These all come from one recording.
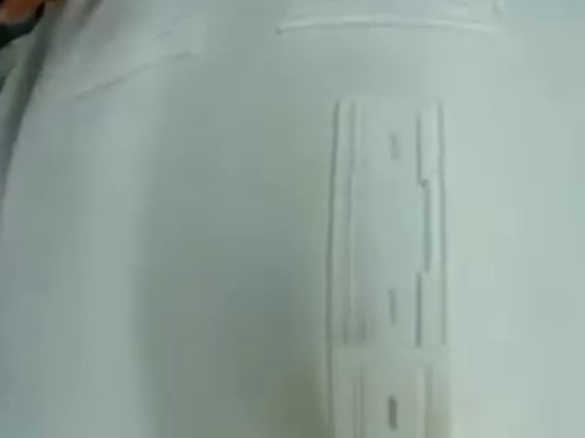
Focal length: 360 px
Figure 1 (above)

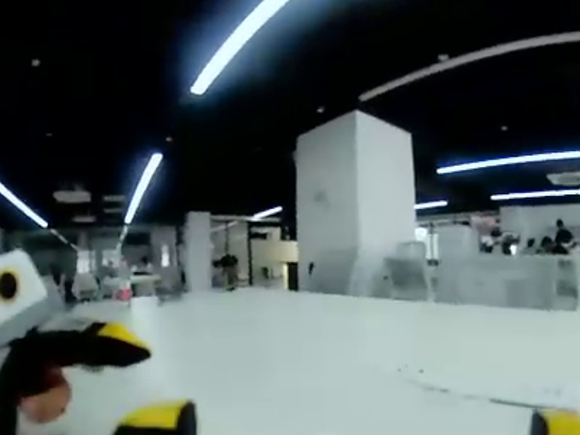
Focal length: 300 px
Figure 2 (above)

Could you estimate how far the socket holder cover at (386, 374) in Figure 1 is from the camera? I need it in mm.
108 mm.

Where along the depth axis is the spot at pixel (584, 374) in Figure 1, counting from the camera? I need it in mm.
89 mm.

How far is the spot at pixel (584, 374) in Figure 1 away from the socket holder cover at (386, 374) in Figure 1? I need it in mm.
79 mm.

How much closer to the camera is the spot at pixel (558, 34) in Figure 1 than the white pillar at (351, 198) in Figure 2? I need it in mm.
2553 mm.

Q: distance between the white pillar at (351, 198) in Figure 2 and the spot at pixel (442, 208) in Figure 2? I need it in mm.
2750 mm.

